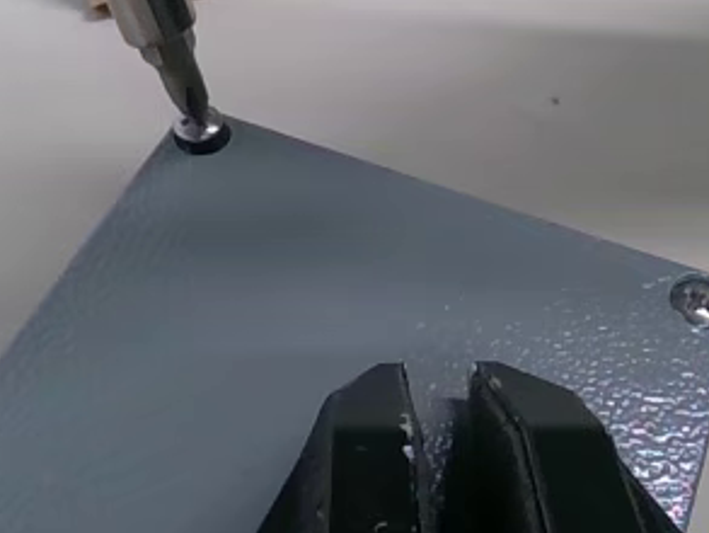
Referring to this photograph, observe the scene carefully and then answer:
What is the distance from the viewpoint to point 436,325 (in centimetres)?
10.6

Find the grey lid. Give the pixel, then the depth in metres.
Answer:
(301, 321), 0.106 metres

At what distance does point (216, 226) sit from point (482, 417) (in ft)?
0.135

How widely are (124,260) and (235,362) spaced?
1.9cm

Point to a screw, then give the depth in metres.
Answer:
(702, 301), 0.109 metres

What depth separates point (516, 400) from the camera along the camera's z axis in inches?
3.42

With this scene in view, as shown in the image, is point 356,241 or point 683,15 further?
point 683,15

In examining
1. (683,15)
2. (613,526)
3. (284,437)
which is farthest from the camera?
(683,15)

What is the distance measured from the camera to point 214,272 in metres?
0.110

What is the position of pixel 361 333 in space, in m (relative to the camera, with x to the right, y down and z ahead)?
(0.001, 0.007, 0.105)

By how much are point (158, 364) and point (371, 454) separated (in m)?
0.035

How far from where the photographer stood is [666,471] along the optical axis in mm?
96

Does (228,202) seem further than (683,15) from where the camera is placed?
No

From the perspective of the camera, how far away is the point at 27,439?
0.322 ft

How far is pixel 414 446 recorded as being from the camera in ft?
0.256

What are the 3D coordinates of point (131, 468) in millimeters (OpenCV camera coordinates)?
(-23, 21, 96)

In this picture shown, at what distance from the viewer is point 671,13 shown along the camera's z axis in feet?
0.785

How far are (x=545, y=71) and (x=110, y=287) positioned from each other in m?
0.148

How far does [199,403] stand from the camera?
0.100 meters
